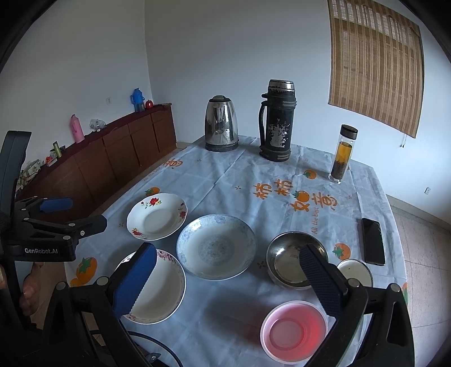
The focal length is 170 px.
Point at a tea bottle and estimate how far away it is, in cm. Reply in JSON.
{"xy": [343, 154], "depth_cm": 50.5}
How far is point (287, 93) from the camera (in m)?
0.52
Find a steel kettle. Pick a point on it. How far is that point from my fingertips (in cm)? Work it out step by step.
Where the fingertips would meet: pixel (228, 242), depth ≈ 12.9 cm
Steel kettle: pixel (222, 123), depth ≈ 71.1 cm
Ahead = object depth − fingertip depth = 71.1 − 12.9 = 58.2 cm
Right of the fingertips ≈ -2.4 cm
Down from the fingertips ≈ -34.4 cm
Total distance = √(ahead² + right² + down²) = √(58.2² + (-2.4)² + (-34.4)²) = 67.6 cm
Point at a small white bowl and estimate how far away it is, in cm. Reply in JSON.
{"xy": [356, 272], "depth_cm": 28.0}
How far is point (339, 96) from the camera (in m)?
1.31
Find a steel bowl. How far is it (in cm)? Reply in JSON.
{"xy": [293, 260], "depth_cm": 32.2}
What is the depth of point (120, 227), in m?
0.44
